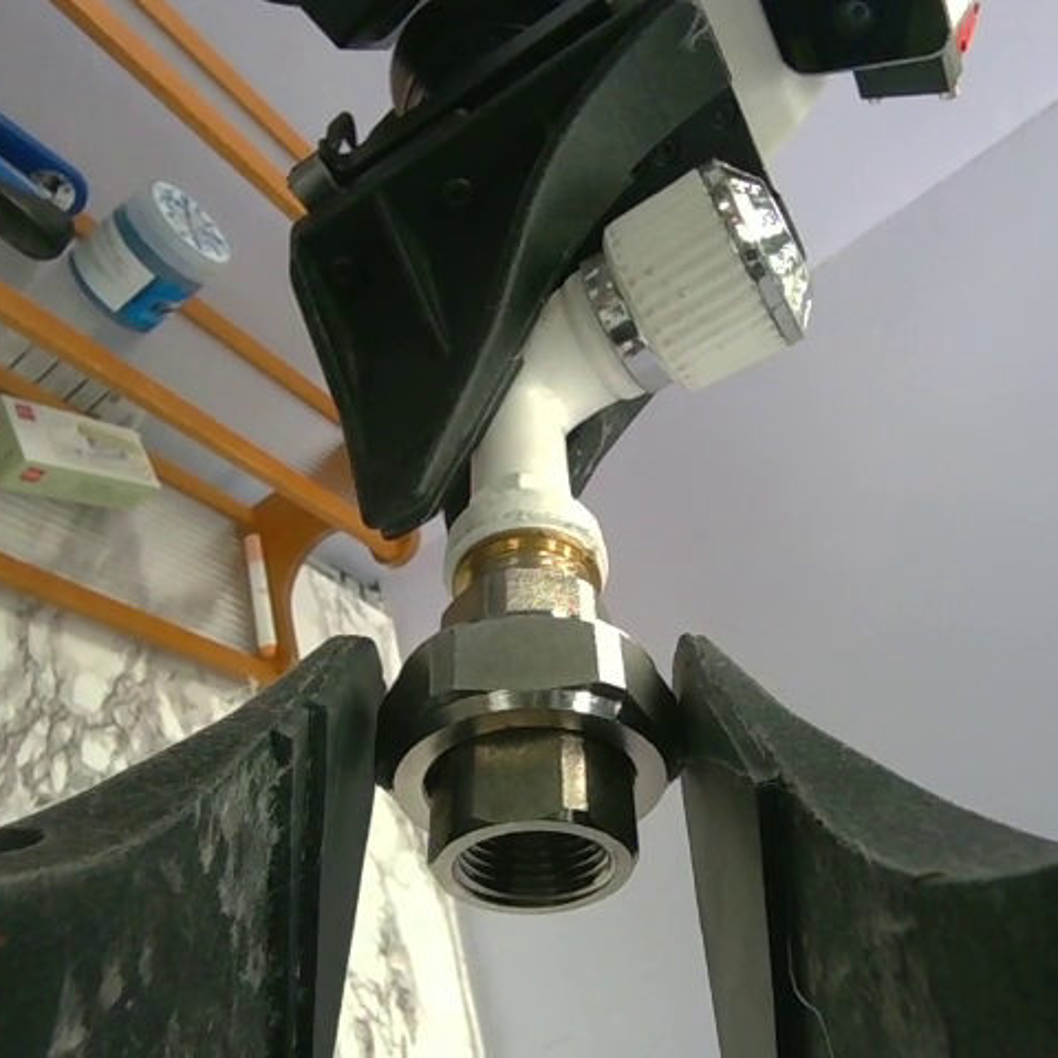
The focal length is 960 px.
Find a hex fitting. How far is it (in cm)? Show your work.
Location: (527, 737)
Endpoints: (402, 804), (648, 657)
Size in pixels = sqrt((648 - 402)^2 + (804 - 657)^2) = 287 px
Physical size: about 3.9 cm
Distance = focal length * physical size / size in pixels = 960 * 3.9 / 287 = 13.0 cm
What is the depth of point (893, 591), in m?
0.740
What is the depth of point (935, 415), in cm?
78.9
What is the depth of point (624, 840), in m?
0.119
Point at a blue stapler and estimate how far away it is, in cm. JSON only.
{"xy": [16, 186], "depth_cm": 51.1}
